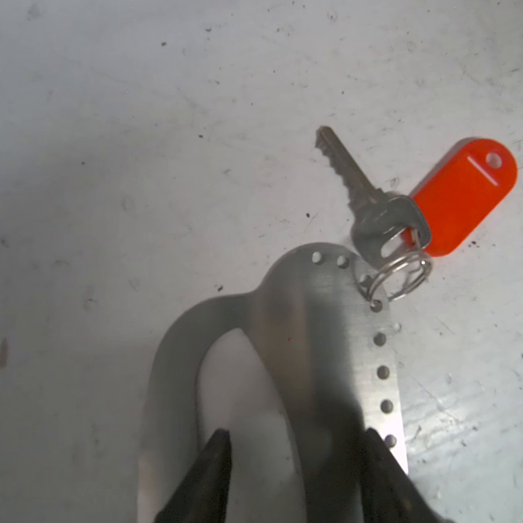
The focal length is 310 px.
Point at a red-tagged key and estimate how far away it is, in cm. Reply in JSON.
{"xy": [469, 185], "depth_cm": 11.1}
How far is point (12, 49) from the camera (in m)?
0.104
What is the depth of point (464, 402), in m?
0.107
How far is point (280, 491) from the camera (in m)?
0.099
